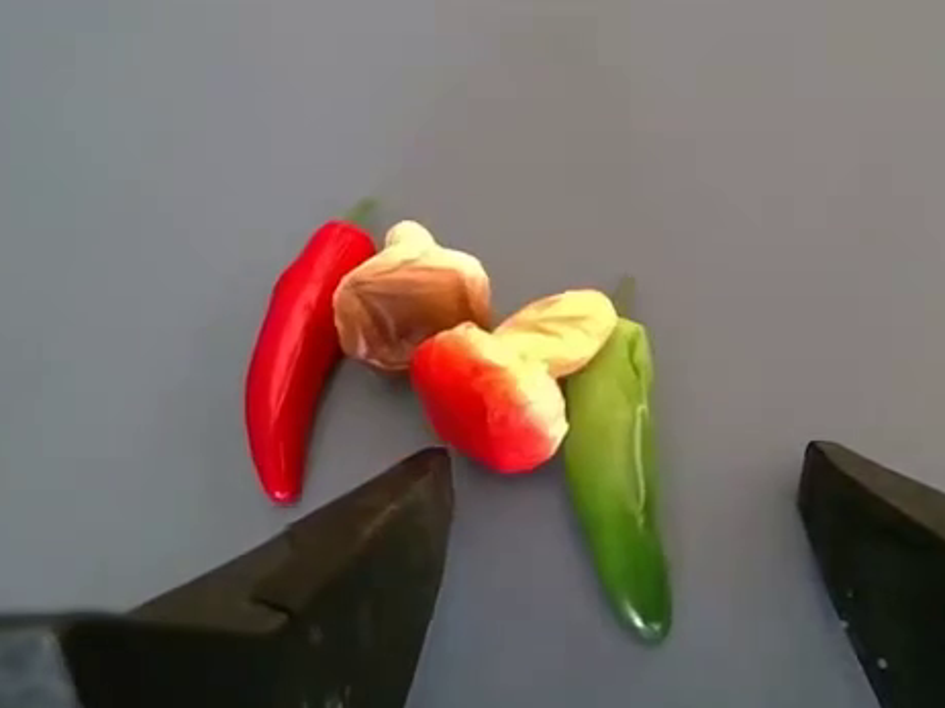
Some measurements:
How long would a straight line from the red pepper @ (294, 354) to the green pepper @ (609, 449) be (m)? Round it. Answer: About 0.06m.
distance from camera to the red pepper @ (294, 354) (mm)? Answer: About 115mm.
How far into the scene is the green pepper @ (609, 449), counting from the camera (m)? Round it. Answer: About 0.10m.
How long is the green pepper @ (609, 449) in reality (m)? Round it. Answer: About 0.04m.
